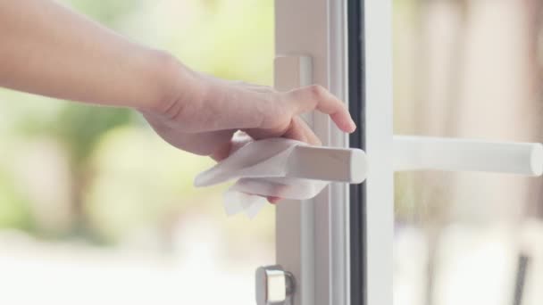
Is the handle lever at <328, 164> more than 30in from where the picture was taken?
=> yes
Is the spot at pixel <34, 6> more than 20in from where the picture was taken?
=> yes
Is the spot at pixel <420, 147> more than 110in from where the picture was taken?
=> no
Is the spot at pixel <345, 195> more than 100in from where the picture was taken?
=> no
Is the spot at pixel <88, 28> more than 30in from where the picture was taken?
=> yes
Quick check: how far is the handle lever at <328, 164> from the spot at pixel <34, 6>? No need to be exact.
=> around 29cm
